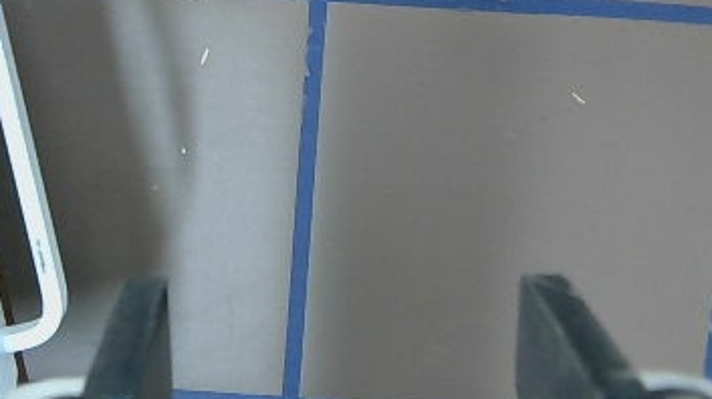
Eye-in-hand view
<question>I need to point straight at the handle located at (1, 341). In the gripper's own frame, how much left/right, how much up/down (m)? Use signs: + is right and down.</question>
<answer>(-0.124, 0.098)</answer>
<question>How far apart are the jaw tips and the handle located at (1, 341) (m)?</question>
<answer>0.248</answer>
